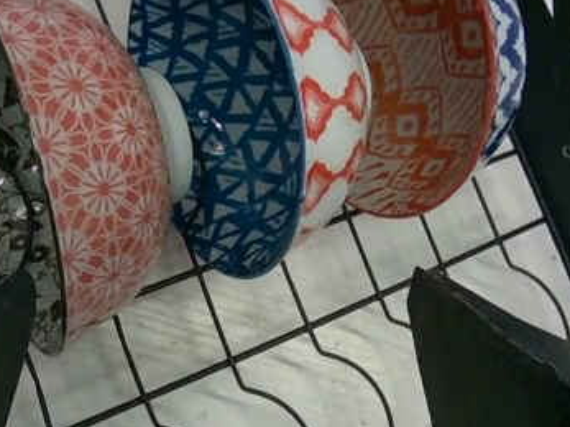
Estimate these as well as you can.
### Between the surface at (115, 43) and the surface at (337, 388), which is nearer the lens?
the surface at (115, 43)

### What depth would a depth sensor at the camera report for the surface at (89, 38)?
0.164 m

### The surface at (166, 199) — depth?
0.179 m

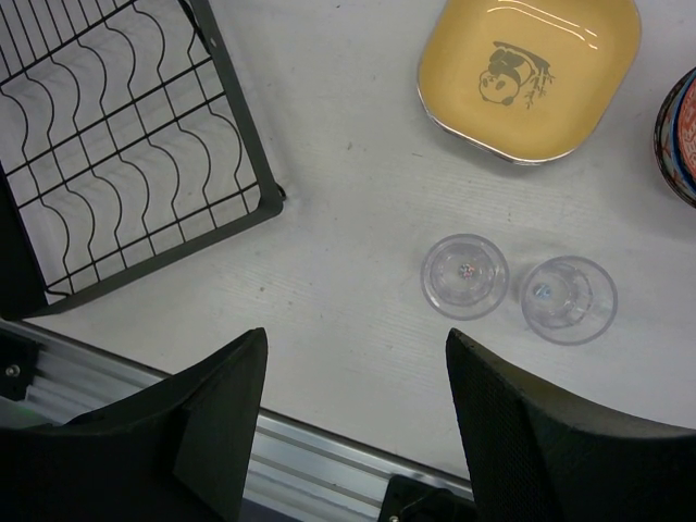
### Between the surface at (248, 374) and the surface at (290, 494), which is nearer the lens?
the surface at (248, 374)

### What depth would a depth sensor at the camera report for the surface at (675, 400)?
0.349 m

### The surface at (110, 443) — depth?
0.055 m

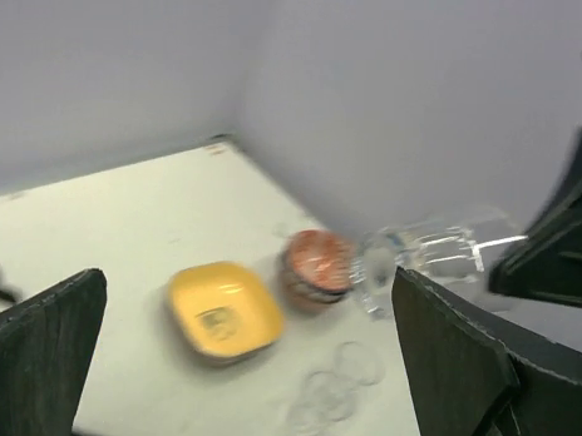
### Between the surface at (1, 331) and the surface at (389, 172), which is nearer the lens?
the surface at (1, 331)

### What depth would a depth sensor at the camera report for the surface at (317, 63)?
0.914 m

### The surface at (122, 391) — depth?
0.546 m

